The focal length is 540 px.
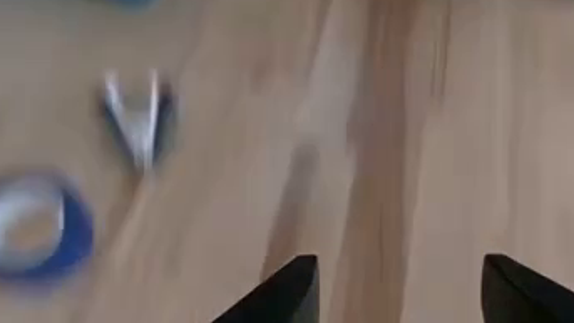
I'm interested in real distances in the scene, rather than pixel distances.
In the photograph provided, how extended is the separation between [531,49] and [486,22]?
0.044m

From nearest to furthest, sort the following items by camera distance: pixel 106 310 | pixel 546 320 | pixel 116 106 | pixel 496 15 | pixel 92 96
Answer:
pixel 546 320 < pixel 106 310 < pixel 116 106 < pixel 92 96 < pixel 496 15

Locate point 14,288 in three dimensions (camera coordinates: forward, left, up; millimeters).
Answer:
(323, 153, -72)

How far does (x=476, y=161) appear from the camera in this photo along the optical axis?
1.234 ft

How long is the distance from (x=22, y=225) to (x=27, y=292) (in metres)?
0.042

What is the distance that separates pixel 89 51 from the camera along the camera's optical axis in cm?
41.5

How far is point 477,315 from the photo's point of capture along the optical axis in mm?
318

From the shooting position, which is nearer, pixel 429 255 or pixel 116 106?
pixel 429 255

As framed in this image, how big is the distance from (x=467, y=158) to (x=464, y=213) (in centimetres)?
4.5

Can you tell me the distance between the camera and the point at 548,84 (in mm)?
415

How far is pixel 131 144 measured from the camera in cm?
35.9

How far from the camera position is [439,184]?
366mm

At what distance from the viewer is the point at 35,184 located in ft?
1.085

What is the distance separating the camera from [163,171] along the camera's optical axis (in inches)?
14.38

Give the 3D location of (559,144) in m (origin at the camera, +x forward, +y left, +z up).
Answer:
(0.385, -0.205, 0.013)

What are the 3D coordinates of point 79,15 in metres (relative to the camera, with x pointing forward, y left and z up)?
(0.433, 0.154, 0.109)

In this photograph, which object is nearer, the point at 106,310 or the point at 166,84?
the point at 106,310

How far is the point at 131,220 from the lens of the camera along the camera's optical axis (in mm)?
347

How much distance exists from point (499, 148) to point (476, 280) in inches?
4.21

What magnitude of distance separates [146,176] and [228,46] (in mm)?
124

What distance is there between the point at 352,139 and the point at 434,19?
0.145 m

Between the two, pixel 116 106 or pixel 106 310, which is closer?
pixel 106 310

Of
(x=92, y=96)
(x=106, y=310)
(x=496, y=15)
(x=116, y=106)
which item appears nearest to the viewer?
(x=106, y=310)
